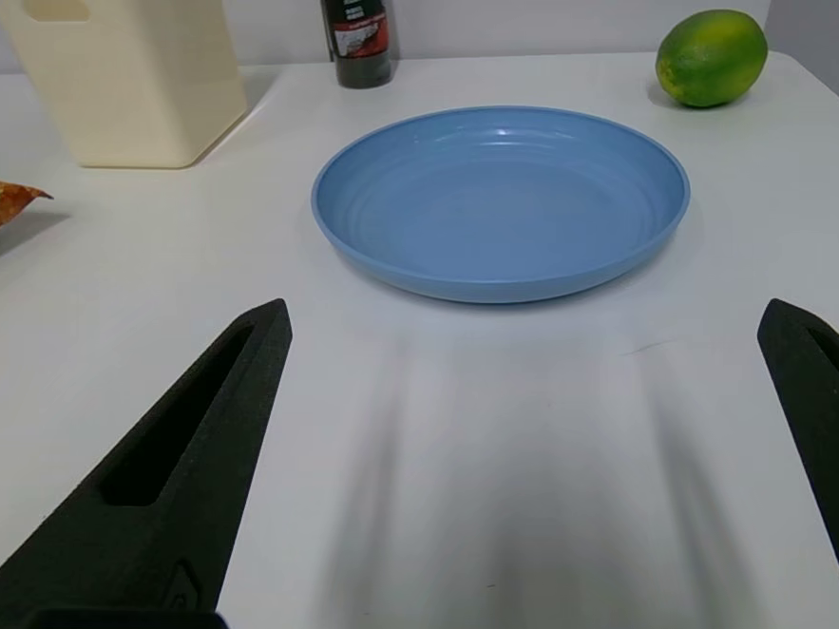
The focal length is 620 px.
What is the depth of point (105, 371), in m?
0.275
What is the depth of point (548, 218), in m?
0.347
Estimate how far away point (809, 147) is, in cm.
40.9
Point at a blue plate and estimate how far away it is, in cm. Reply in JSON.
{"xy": [502, 199], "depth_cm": 36.6}
